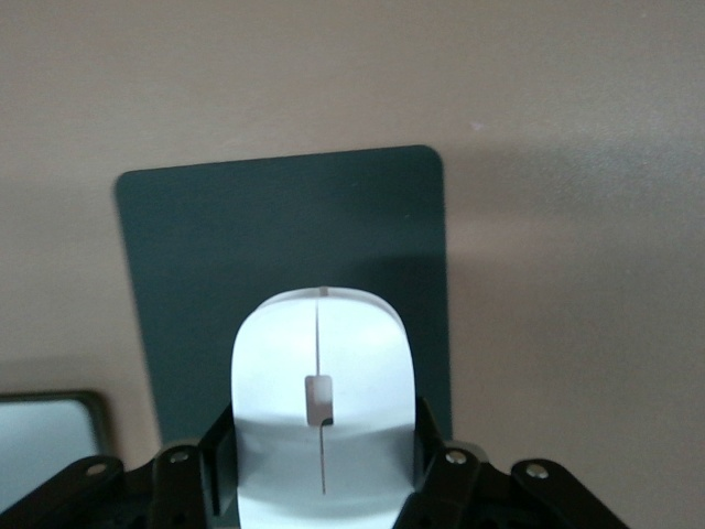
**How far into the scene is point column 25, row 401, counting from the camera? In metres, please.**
0.228 m

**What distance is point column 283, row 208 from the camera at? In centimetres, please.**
20.5 cm

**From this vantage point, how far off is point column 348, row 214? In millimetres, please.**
204 mm

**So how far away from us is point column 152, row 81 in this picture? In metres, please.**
0.199 m

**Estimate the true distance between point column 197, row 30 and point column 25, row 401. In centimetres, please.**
21.2 cm

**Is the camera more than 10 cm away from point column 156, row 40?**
yep

